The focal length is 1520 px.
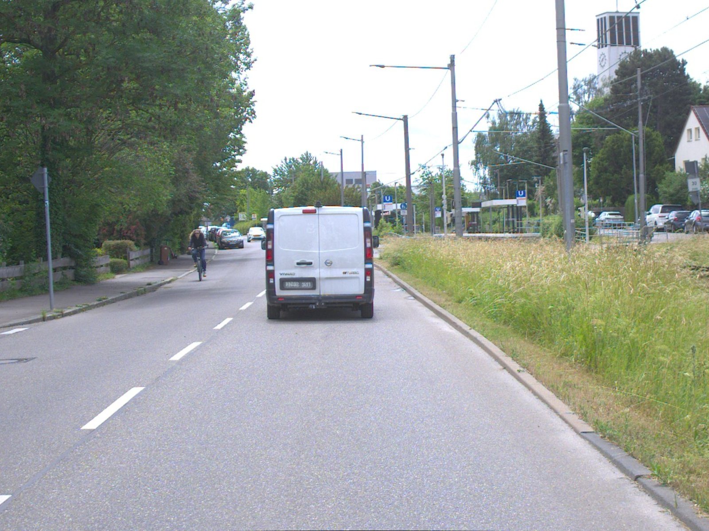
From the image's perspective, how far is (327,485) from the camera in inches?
354

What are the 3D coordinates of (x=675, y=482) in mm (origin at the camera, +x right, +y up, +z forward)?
(1863, -1252, 8813)

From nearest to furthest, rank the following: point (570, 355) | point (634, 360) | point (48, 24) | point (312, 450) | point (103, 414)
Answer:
point (312, 450) → point (103, 414) → point (634, 360) → point (570, 355) → point (48, 24)

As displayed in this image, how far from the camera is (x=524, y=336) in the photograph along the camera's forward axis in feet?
64.7

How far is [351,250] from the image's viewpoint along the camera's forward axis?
24.9 m

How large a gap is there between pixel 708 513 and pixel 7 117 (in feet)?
114

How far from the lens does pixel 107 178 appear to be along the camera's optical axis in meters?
44.4

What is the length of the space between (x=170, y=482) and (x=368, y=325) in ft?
48.3

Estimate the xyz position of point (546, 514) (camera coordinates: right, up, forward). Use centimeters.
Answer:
(103, -133, 816)

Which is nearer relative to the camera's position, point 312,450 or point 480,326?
point 312,450

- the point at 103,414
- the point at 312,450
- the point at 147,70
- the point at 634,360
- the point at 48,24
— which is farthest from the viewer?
the point at 147,70

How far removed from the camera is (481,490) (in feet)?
29.2

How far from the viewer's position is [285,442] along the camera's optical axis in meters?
10.8

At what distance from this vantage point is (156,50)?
40111 mm

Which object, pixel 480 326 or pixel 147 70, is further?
pixel 147 70

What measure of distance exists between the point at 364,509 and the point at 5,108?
3612cm

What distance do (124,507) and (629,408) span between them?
5.10m

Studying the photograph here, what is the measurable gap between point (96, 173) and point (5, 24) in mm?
6454

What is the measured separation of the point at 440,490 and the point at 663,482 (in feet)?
4.32

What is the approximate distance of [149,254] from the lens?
61.2 meters

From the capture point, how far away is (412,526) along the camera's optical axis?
7.80 metres

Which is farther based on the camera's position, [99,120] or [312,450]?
[99,120]

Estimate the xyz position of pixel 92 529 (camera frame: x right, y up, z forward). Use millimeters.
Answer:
(-1325, -1329, 7685)
